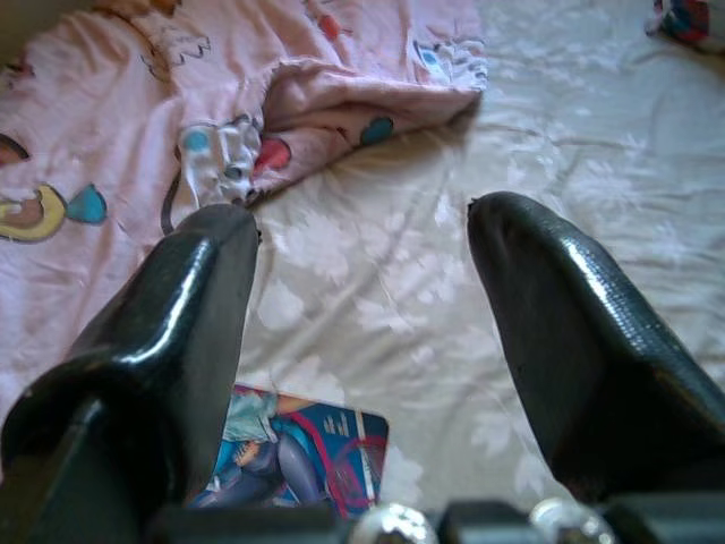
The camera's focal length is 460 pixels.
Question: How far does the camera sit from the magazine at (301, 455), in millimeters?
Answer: 336mm.

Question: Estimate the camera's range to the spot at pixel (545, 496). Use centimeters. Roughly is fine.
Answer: It's roughly 34cm from the lens.

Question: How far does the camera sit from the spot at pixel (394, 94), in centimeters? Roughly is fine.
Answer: Roughly 55cm.

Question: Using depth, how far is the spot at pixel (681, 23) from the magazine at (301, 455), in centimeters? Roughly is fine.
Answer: They're about 92cm apart.

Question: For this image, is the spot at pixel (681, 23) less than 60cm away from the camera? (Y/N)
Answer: N

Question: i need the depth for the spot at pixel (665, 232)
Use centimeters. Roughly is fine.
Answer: 51cm or so.

